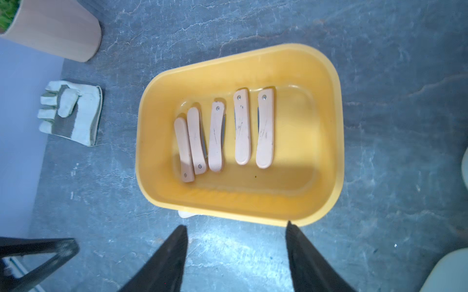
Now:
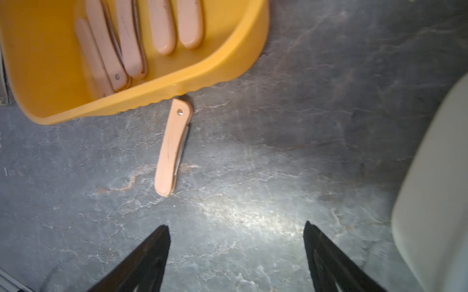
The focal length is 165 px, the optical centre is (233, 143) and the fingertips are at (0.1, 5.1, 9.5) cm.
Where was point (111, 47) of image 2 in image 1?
[200, 145]
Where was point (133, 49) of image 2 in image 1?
[217, 154]
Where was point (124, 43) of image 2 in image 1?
[211, 147]
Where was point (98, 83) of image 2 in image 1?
[182, 164]
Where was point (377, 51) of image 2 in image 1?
[394, 213]
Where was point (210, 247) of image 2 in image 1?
out of view
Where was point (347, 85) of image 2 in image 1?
[372, 228]
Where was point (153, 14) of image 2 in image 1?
[238, 139]
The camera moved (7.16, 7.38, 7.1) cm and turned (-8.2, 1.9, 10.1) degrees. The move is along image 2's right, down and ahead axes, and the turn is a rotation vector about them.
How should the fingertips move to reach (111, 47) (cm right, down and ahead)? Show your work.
In image 1: (200, 145)
Lens distortion: small
With the camera's turn undone = (200, 145) rotated by (8.2, -1.9, -10.1) degrees = (193, 128)
Parallax in x = 193 - 111 = 82 px
Pixels from centre = 193 - 233 = -40 px
Depth = (focal length * move right - pixels from centre * move ahead) / parallax = (165 * 7.16 - (-40) * 7.1) / 82 = (1181.4 - (-284)) / 82 = 1465.4 / 82 = 17.9 cm
Right of the camera ~ -13.4 cm
Down from the camera ~ -9.8 cm
From the fingertips = (right, down, depth) - fingertips = (-13.4, -9.8, 17.9) - (0.1, 5.1, 9.5) = (-13.5, -14.9, 8.4) cm
Between the fingers? no
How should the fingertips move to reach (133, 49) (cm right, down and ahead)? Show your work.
In image 1: (217, 154)
Lens distortion: small, but non-square pixels can throw off triangulation
Depth by eye ~ 16.8 cm
Right of the camera ~ -10.3 cm
Down from the camera ~ -8.9 cm
From the fingertips = (right, down, depth) - fingertips = (-10.3, -8.9, 16.8) - (0.1, 5.1, 9.5) = (-10.4, -14.0, 7.3) cm
Between the fingers? no
